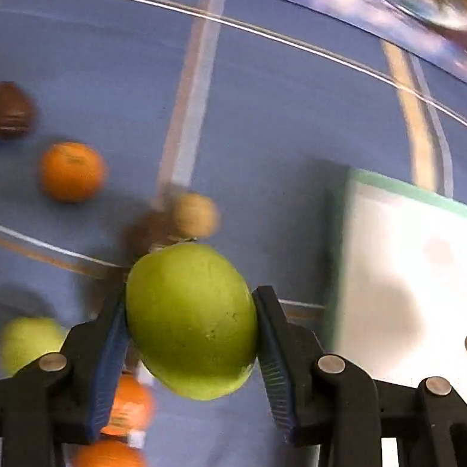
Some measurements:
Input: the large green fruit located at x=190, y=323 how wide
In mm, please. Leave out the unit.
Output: 36
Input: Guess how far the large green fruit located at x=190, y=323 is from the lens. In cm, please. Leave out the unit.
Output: 9
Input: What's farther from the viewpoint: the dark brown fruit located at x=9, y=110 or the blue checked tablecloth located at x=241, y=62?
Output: blue checked tablecloth
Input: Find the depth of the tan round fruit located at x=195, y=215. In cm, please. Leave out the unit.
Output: 21
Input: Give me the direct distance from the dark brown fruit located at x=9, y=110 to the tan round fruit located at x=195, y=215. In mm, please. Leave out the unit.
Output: 132
